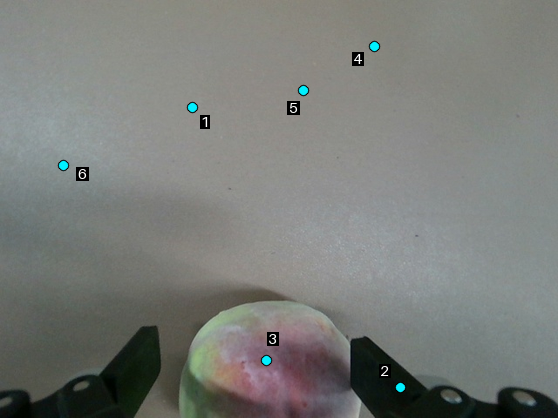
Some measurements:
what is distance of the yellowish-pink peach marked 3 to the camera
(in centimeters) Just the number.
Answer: 13.9
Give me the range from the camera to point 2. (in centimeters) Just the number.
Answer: 10.2
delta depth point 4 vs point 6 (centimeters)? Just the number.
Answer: 2.7
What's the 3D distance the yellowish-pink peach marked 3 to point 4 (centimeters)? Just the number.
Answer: 18.4
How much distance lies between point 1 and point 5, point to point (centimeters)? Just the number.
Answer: 6.4
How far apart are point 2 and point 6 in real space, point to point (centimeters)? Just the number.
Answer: 18.4
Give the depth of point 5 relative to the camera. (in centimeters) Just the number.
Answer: 19.4
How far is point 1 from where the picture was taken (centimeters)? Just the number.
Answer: 18.5
